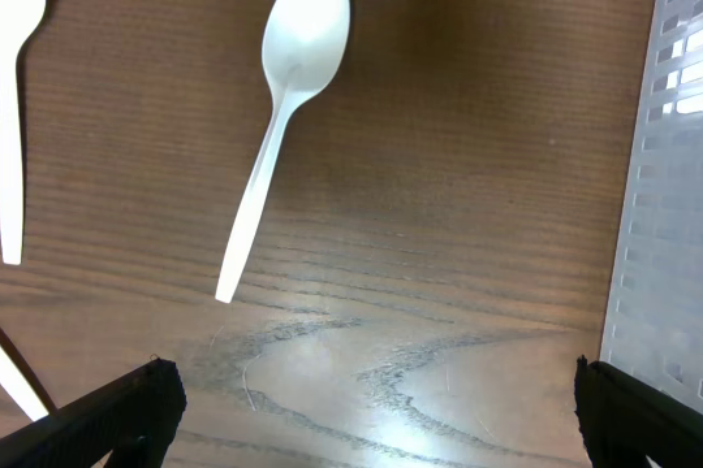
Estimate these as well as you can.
How far must the fingertips go to be at the spoon at (306, 34)? Report lengths in cm.
Answer: about 16.7 cm
